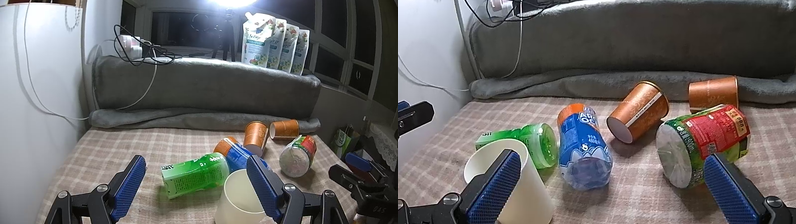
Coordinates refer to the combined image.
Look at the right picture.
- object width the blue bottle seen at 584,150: 6.0 cm.
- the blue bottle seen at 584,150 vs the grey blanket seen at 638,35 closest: The blue bottle.
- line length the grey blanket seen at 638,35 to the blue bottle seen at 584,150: 27.4 cm.
